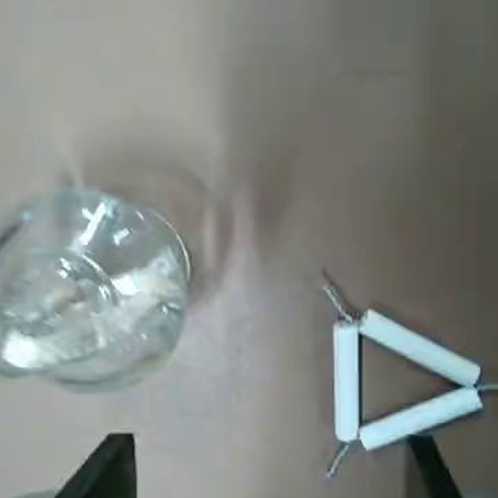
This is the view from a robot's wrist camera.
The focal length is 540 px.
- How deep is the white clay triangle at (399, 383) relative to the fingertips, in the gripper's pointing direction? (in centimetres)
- Roughly 8.8 centimeters.
